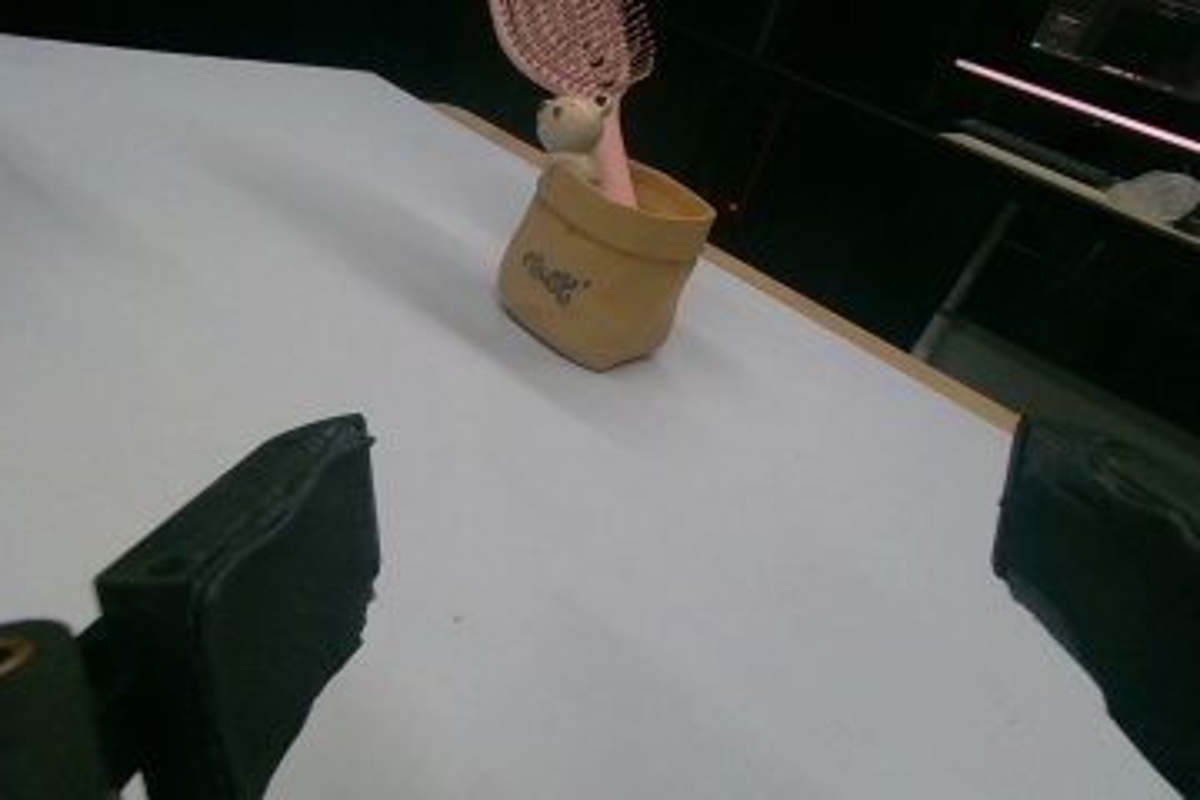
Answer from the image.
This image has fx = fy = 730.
Query: How wide should I open the fingers to get around the small tan sack-shaped pot?
Result: 0.077 meters
Query: I'd like the distance from the camera to the pink hairbrush.
Result: 0.322 meters
Query: Estimate how far the pink hairbrush seen at (575, 41) lies from the small tan sack-shaped pot seen at (598, 258) in the physical scene.
Result: 0.104 meters
